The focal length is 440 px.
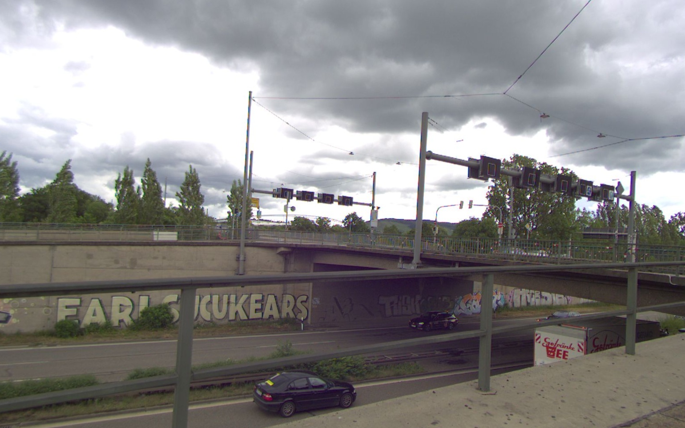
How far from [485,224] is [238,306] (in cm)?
5091

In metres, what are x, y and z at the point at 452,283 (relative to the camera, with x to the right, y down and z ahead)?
(11.98, 7.40, 48.62)

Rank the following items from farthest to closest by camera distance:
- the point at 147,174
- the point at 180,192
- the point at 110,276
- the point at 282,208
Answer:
1. the point at 147,174
2. the point at 180,192
3. the point at 282,208
4. the point at 110,276

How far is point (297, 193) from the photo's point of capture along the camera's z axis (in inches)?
2264

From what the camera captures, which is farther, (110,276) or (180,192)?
(180,192)

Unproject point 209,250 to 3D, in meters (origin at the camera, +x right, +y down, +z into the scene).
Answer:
(-10.42, 2.75, 33.55)

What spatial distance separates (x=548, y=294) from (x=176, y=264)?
5058cm

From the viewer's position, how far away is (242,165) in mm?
34877

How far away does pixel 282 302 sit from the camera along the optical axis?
3681 cm

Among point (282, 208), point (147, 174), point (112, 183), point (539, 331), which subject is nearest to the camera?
point (539, 331)

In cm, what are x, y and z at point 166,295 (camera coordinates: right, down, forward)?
(-1308, 581, 3167)

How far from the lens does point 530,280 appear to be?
70.0ft

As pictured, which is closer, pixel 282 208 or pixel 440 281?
pixel 282 208

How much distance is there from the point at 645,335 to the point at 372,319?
70.1ft

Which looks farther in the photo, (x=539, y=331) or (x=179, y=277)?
(x=179, y=277)

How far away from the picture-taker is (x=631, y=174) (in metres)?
39.8

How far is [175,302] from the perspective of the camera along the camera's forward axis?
32.0 metres

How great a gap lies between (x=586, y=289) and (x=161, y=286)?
26799 millimetres

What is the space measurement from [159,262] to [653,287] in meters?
29.0

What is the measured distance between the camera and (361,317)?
40798 mm

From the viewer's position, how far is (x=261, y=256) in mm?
35977

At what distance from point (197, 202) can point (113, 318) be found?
16.4 metres

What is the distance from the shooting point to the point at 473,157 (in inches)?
1136
